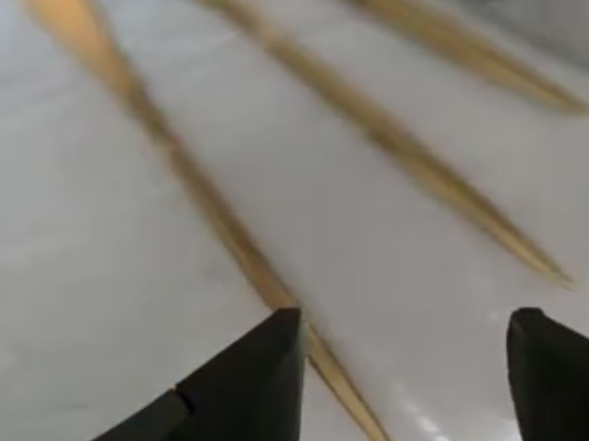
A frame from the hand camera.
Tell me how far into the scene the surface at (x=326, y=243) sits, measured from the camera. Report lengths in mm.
194
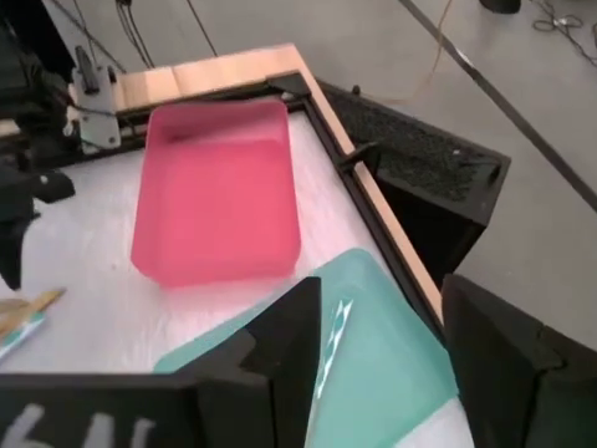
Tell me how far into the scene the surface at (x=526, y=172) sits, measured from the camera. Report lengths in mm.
1755
